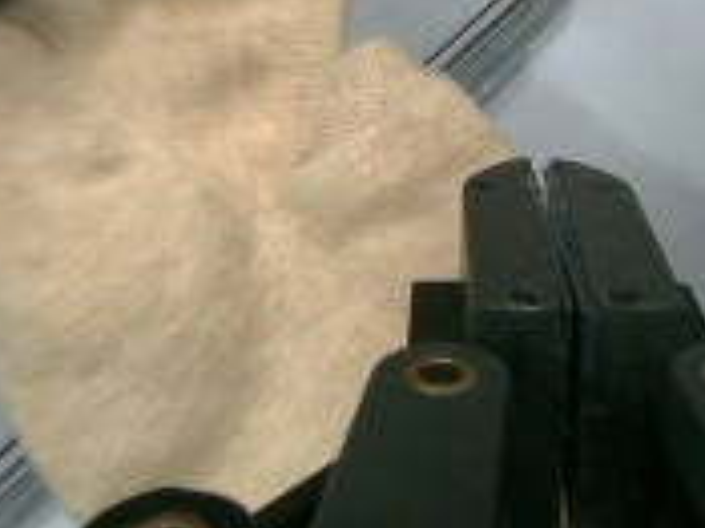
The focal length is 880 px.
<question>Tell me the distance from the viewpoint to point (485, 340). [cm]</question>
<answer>The distance from the camera to point (485, 340) is 7.9cm.</answer>
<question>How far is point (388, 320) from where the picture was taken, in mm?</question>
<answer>Seen from the camera, point (388, 320) lies at a depth of 127mm.</answer>
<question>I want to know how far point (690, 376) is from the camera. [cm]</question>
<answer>From where the picture was taken, point (690, 376) is about 6.8cm away.</answer>
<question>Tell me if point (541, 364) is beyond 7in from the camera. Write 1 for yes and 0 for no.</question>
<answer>0</answer>
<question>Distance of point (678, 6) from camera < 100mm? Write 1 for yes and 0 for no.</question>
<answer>0</answer>
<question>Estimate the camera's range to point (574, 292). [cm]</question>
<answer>In this image, the depth of point (574, 292) is roughly 8.2cm.</answer>
